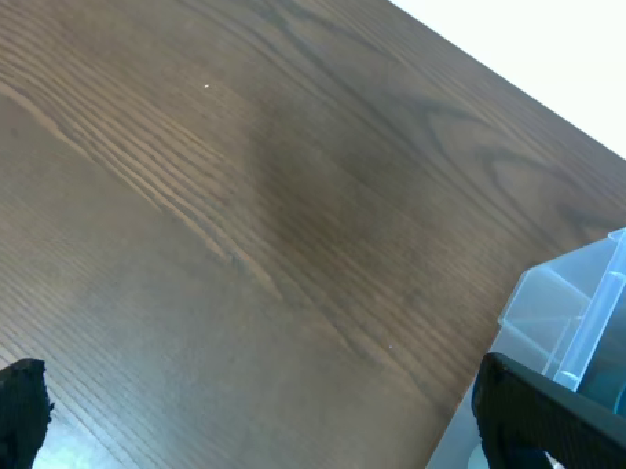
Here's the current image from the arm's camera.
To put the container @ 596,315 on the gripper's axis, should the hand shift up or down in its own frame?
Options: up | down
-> down
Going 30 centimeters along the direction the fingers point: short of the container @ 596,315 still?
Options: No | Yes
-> No
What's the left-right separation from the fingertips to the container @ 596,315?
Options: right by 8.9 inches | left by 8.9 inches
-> right by 8.9 inches
